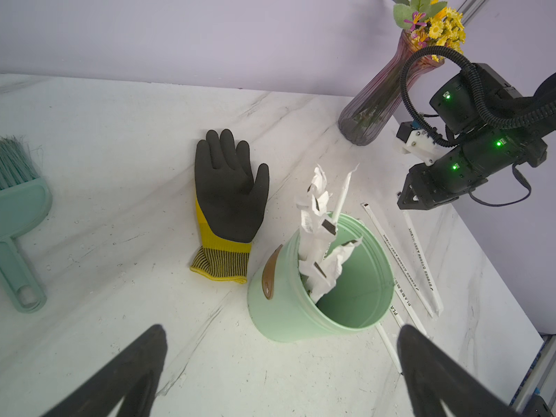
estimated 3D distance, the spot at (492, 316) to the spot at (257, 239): 53 cm
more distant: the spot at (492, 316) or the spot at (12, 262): the spot at (492, 316)
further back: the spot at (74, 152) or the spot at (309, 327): the spot at (74, 152)
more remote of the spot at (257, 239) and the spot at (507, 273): the spot at (507, 273)
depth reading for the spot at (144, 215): 32 cm
